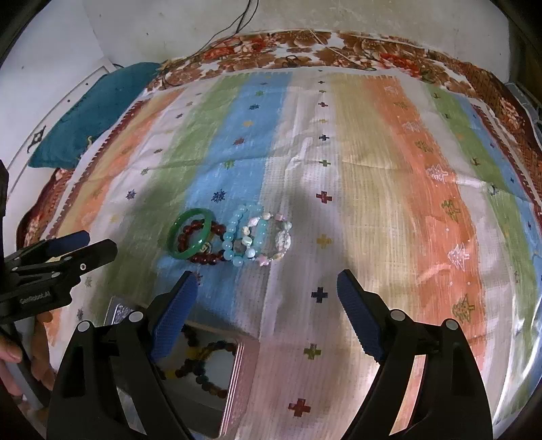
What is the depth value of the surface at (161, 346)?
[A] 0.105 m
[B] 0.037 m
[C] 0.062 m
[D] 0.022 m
[C]
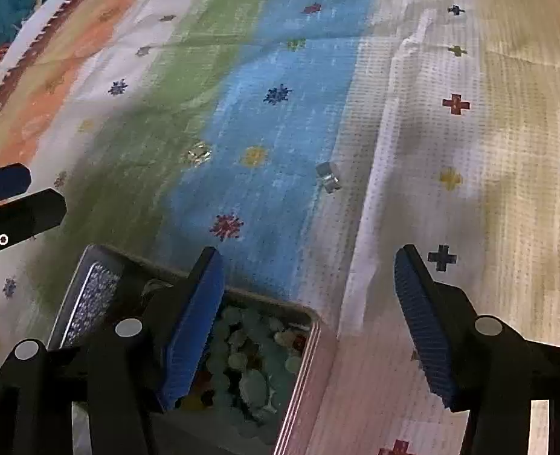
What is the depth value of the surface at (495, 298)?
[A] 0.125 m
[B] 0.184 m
[B]
